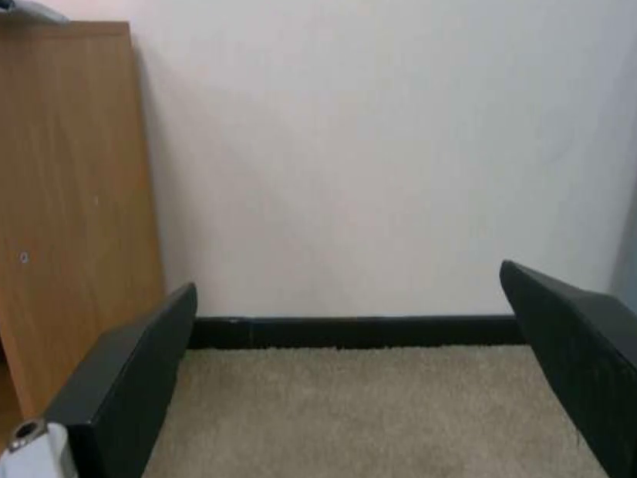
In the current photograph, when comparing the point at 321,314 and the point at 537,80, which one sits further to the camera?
the point at 321,314

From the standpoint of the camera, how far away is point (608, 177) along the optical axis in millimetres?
682

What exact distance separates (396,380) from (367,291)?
0.139 m

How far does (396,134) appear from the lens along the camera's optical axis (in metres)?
0.645

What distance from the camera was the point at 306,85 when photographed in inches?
24.18

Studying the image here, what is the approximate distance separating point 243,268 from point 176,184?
0.543 ft

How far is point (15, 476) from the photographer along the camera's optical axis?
66 millimetres

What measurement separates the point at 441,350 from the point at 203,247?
19.89 inches

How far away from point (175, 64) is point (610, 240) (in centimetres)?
83.5

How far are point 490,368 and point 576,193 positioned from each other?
0.297 m

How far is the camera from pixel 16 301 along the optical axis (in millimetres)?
347

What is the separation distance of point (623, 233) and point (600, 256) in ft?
0.164

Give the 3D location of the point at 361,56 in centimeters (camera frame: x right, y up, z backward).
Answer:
(6.8, 22.0, -60.3)

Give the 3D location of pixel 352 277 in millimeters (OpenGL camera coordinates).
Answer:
(66, -55, -729)

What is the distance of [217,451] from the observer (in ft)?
1.941

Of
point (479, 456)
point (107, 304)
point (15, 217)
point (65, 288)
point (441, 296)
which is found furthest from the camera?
point (441, 296)

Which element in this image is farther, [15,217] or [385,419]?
[385,419]

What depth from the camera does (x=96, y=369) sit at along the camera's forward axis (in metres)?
0.089

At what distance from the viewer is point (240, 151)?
2.116 ft

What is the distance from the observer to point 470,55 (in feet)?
1.995

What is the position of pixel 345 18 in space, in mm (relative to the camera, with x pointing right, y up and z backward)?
(41, 257, -585)

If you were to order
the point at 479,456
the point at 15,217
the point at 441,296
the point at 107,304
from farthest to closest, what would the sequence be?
the point at 441,296, the point at 479,456, the point at 107,304, the point at 15,217

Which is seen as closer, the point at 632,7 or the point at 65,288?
the point at 65,288
